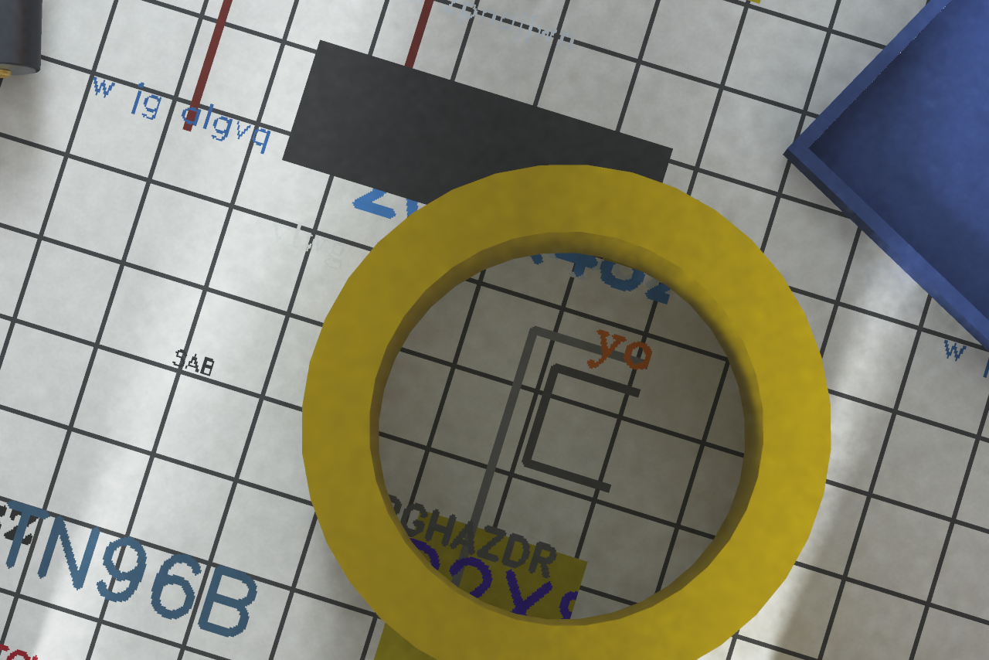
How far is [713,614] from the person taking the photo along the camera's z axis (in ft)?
2.06

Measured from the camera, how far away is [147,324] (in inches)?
26.75

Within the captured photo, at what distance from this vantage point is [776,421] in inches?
24.80

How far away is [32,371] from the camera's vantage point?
0.68 m

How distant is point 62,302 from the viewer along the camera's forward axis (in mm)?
680

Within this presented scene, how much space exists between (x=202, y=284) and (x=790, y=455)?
0.13 m

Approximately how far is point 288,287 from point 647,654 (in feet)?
0.37

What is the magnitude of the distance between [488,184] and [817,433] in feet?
0.26

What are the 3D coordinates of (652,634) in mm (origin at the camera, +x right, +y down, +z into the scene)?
(30, 58, 627)

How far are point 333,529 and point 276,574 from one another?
0.05 meters

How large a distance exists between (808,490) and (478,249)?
0.258ft

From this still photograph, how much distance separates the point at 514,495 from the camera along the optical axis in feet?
2.22

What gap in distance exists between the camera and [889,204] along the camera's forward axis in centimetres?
67.8

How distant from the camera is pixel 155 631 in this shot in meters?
0.68

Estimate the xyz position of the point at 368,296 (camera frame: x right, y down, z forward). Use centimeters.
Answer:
(-2.4, -0.6, 63.2)

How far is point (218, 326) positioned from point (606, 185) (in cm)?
9.6

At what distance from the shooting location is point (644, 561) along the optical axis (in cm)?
67.6

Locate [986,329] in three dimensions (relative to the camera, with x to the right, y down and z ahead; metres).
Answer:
(0.100, 0.000, 0.668)
